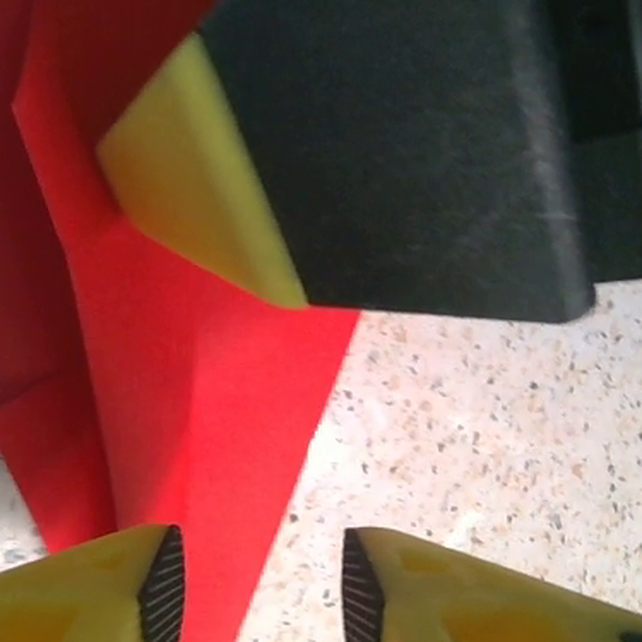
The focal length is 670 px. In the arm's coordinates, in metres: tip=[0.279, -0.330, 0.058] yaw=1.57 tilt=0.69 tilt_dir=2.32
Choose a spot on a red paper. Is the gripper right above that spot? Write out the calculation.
Red paper: pixel (153, 392)
Spot straight below the gripper: (147, 483)
Offset right in the image ~ 0.001 m
Offset up in the image ~ 0.018 m
Image right, in the arm's axes = (cos(yaw), sin(yaw)) = (cos(1.57), sin(1.57)) = (0.001, 1.000)
Image up, in the arm's axes = (-sin(yaw), cos(yaw)) = (-1.000, 0.001)
Move = offset right * image right + offset up * image up = 0.001 * (0.001, 1.000) + 0.018 * (-1.000, 0.001) = (-0.018, 0.001) m
Goal = tip + move = (0.279, -0.330) + (-0.018, 0.001) = (0.261, -0.329) m
Distance to move = sqrt((-0.018)**2 + 0.001**2) = 0.018 m
Lined up (within 0.02 m)? 0.018 < 0.02, so yes
